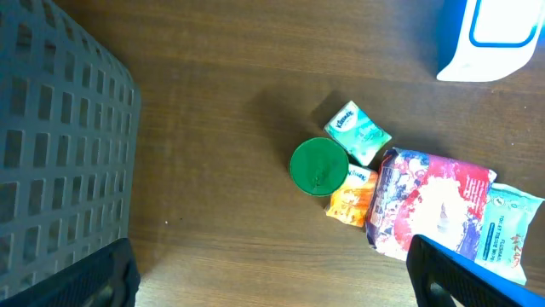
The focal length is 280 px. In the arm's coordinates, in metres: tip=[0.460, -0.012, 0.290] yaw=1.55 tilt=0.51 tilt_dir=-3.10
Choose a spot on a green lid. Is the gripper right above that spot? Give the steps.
Green lid: at (318, 165)
Spot straight below the gripper: (279, 188)
Error right in the picture ~ 0.044 m
Error up in the picture ~ 0.032 m
Picture right, in the arm's axes = (cos(yaw), sin(yaw)) = (cos(1.55), sin(1.55)) = (0.021, 1.000)
Picture up, in the arm's axes = (-sin(yaw), cos(yaw)) = (-1.000, 0.021)
Move = error right * picture right + error up * picture up = 0.044 * (0.021, 1.000) + 0.032 * (-1.000, 0.021) = (-0.031, 0.045) m
Target = tip + move = (0.460, -0.012) + (-0.031, 0.045) = (0.429, 0.033) m
Length of the move = sqrt((-0.031)**2 + 0.045**2) = 0.055 m
Lined up (within 0.02 m)? 0.055 >= 0.02, so no
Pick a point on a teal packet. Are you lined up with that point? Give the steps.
Teal packet: at (351, 128)
Spot straight below the gripper: (279, 188)
Error right in the picture ~ 0.093 m
Error up in the picture ~ 0.081 m
Picture right, in the arm's axes = (cos(yaw), sin(yaw)) = (cos(1.55), sin(1.55)) = (0.021, 1.000)
Picture up, in the arm's axes = (-sin(yaw), cos(yaw)) = (-1.000, 0.021)
Move = error right * picture right + error up * picture up = 0.093 * (0.021, 1.000) + 0.081 * (-1.000, 0.021) = (-0.079, 0.095) m
Target = tip + move = (0.460, -0.012) + (-0.079, 0.095) = (0.381, 0.083) m
Length of the move = sqrt((-0.079)**2 + 0.095**2) = 0.124 m
Lined up (within 0.02 m)? 0.124 >= 0.02, so no
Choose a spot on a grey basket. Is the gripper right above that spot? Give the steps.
Grey basket: at (71, 94)
Spot straight below the gripper: (279, 188)
Error right in the picture ~ -0.188 m
Error up in the picture ~ 0.093 m
Picture right, in the arm's axes = (cos(yaw), sin(yaw)) = (cos(1.55), sin(1.55)) = (0.021, 1.000)
Picture up, in the arm's axes = (-sin(yaw), cos(yaw)) = (-1.000, 0.021)
Move = error right * picture right + error up * picture up = -0.188 * (0.021, 1.000) + 0.093 * (-1.000, 0.021) = (-0.097, -0.186) m
Target = tip + move = (0.460, -0.012) + (-0.097, -0.186) = (0.363, -0.198) m
Length of the move = sqrt((-0.097)**2 + (-0.186)**2) = 0.210 m
Lined up (within 0.02 m)? 0.210 >= 0.02, so no
